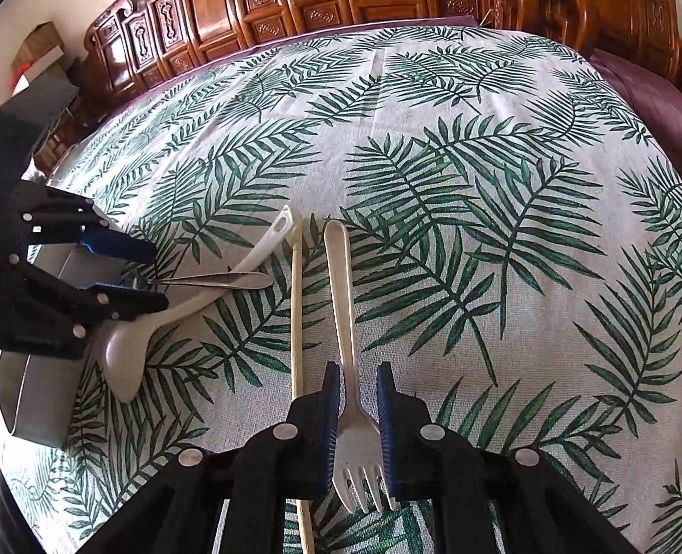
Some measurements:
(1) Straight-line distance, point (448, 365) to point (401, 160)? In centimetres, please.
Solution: about 14.0cm
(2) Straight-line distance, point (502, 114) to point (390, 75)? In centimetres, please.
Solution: about 13.3cm
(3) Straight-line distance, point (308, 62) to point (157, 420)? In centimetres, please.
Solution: about 43.8cm
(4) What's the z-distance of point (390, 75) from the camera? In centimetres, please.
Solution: about 27.7cm
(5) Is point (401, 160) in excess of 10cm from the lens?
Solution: yes
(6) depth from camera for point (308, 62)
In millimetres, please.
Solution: about 352mm
